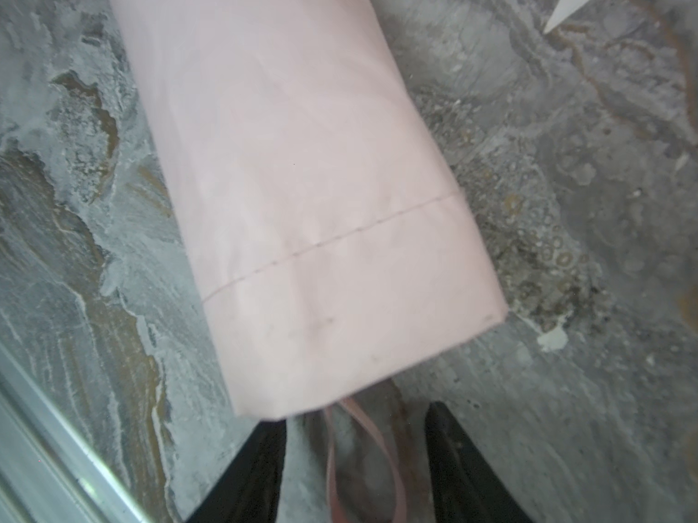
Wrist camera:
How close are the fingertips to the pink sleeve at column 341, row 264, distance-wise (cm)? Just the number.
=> 5.6
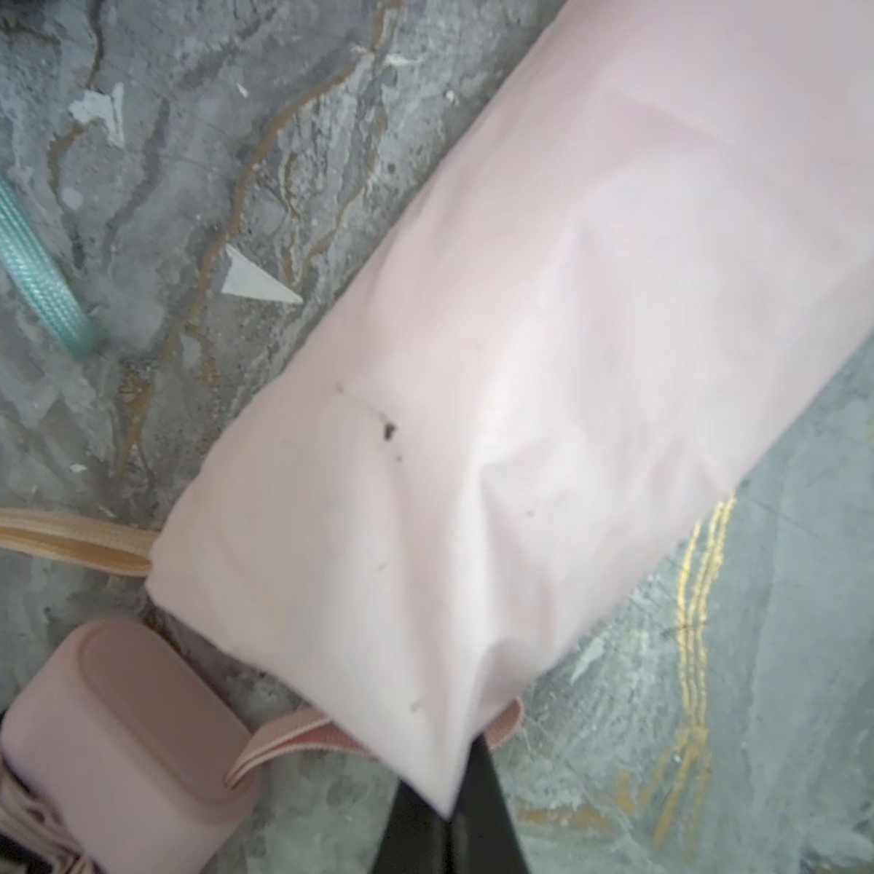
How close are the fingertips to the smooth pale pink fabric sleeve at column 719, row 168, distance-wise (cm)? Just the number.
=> 10.4
